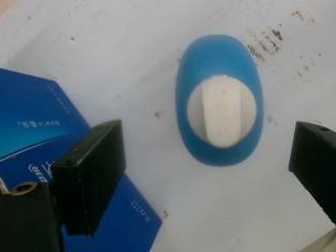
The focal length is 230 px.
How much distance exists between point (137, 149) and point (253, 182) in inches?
6.26

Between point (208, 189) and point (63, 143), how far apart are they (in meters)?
0.18

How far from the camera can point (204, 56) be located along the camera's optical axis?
0.415ft

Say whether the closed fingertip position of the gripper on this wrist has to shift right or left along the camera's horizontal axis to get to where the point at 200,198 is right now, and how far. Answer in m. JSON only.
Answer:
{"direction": "right", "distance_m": 0.025}

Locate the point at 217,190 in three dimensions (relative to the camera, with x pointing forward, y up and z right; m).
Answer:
(0.296, -0.085, 0.064)

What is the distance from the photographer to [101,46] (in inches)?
12.22

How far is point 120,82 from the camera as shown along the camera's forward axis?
1.013 feet

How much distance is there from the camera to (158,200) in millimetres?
311

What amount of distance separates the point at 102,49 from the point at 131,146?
0.442ft

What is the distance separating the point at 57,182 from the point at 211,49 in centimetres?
10.2

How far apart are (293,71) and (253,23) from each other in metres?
0.08

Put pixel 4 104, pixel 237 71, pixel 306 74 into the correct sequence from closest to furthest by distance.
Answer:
pixel 237 71, pixel 4 104, pixel 306 74

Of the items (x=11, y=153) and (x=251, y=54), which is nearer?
(x=11, y=153)

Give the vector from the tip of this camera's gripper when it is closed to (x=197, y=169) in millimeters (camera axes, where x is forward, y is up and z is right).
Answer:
(186, -50, 20)

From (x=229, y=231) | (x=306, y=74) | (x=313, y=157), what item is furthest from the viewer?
(x=229, y=231)

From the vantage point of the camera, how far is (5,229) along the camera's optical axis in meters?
0.06

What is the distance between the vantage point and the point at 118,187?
281 millimetres

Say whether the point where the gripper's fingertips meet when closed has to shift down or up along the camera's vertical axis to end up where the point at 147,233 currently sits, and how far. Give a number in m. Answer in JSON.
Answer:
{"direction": "down", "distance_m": 0.117}

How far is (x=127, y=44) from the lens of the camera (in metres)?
0.30

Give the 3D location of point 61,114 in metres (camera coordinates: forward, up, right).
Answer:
(0.279, 0.014, -0.125)

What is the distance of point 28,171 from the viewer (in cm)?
18.4

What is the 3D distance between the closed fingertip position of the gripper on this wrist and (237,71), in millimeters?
39

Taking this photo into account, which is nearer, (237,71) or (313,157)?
(313,157)

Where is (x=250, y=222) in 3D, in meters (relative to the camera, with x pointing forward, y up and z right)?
(0.290, -0.126, 0.108)

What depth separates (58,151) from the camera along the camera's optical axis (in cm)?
22.8

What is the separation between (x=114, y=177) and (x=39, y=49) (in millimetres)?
305
